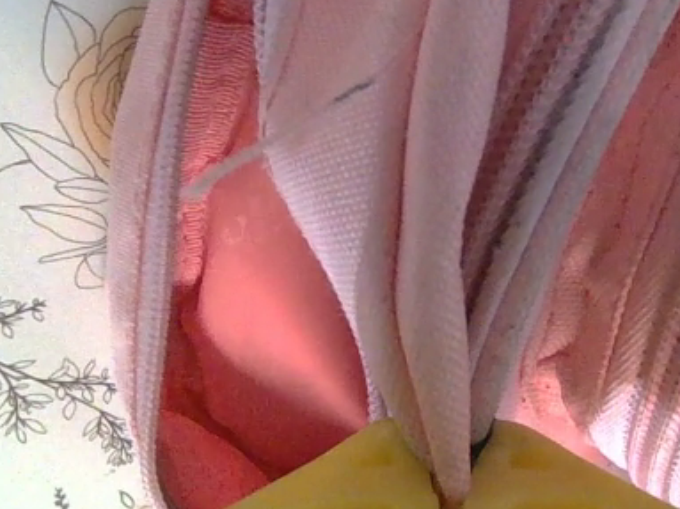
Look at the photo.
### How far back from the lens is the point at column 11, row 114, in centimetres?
13.7 centimetres

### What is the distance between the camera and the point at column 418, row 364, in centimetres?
7.8 centimetres

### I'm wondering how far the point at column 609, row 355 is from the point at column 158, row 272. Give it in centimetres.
7.8 centimetres

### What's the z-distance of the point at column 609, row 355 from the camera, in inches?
4.2 inches

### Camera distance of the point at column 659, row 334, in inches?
4.0 inches

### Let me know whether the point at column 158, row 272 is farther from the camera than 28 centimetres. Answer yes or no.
No

